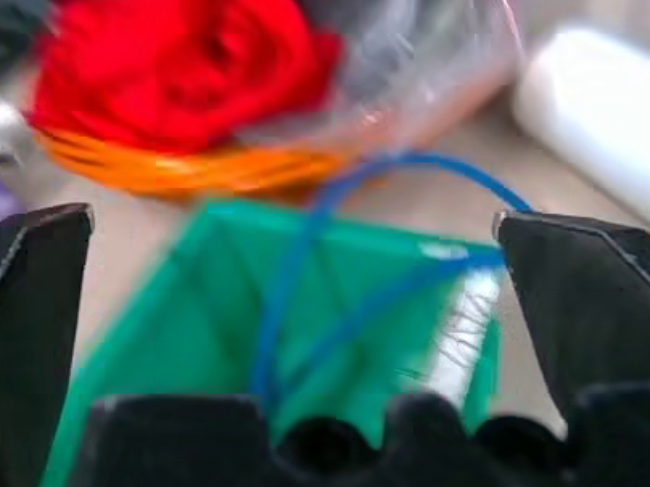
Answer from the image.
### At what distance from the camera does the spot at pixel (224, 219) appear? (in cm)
23.3 cm.

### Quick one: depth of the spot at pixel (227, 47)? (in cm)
28.2 cm.

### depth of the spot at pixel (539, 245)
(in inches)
3.7 in.

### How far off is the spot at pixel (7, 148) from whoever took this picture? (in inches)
14.7 in.

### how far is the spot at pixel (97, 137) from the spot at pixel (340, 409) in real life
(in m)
0.170 m.

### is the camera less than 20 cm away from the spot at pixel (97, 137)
No.

